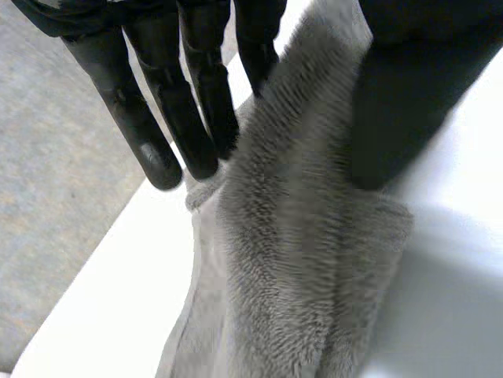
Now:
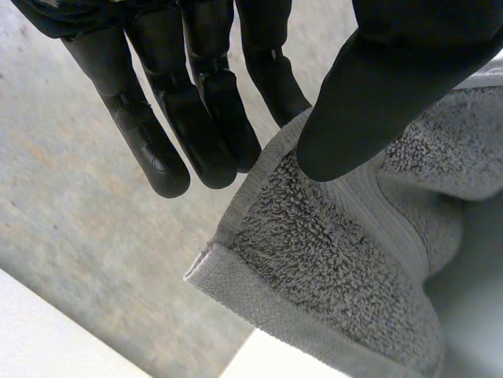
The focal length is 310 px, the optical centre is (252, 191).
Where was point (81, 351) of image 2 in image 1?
out of view
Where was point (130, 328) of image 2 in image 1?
out of view
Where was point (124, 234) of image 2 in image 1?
out of view
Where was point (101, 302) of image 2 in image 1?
out of view
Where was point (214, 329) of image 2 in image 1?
[21, 289]
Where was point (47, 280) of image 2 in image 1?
out of view
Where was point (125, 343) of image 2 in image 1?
out of view
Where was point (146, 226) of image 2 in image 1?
out of view
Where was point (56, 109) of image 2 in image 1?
out of view
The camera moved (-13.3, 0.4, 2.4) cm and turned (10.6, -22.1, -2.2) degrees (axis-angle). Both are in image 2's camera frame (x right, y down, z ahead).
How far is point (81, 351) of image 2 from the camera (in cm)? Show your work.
Same point in image 1: out of view, so can't triangulate
Depth by eye ≈ 57.8 cm
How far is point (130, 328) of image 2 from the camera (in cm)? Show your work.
Same point in image 1: out of view, so can't triangulate
Depth by eye ≈ 64.8 cm
